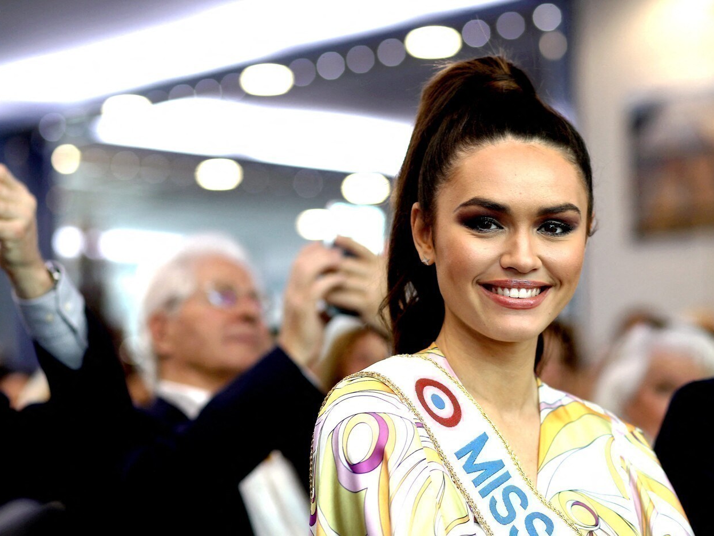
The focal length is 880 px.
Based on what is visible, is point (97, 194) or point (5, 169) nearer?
point (5, 169)

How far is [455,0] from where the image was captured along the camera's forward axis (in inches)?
215

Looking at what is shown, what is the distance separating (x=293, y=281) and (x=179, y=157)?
20.7 feet

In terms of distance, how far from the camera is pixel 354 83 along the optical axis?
6.54m

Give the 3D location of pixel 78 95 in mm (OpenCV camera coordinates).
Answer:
(-2334, -1442, 7383)

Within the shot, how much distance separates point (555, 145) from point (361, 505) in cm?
53

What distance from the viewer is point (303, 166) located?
7517mm

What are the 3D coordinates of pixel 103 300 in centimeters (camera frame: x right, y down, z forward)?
(-234, 30, 814)

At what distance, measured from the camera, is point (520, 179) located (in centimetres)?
111

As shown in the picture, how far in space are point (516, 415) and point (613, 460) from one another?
5.8 inches

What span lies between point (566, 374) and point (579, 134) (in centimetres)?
232

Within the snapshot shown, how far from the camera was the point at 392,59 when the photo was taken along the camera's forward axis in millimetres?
6093

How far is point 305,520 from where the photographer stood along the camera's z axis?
7.03 feet

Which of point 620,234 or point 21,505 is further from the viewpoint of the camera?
point 620,234

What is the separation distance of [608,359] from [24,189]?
306 centimetres

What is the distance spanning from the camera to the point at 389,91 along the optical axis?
6351 mm

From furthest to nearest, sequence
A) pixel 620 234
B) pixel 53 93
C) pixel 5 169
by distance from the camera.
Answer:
pixel 53 93
pixel 620 234
pixel 5 169

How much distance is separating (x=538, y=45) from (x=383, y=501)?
4.86 m

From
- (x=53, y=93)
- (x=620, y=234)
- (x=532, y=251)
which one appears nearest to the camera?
(x=532, y=251)

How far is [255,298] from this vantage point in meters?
2.62

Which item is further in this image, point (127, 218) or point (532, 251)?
point (127, 218)

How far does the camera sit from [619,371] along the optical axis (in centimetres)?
291

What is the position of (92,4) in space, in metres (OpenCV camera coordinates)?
(-1.61, -1.61, 5.37)
